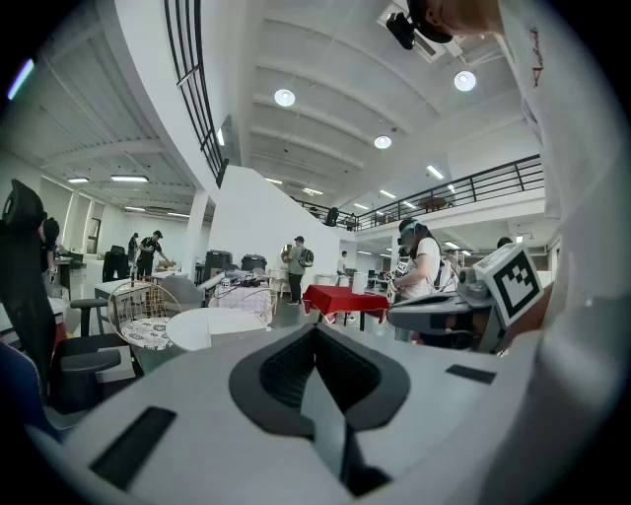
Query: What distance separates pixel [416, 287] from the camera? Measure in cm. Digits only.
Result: 95.0
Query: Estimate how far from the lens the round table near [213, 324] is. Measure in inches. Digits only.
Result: 20.6
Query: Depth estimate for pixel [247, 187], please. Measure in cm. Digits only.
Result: 394.2
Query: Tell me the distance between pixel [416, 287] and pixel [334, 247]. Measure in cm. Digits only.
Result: 396.8
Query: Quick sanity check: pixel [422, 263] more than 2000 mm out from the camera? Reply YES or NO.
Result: NO
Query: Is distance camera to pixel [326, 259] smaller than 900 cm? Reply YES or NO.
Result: YES
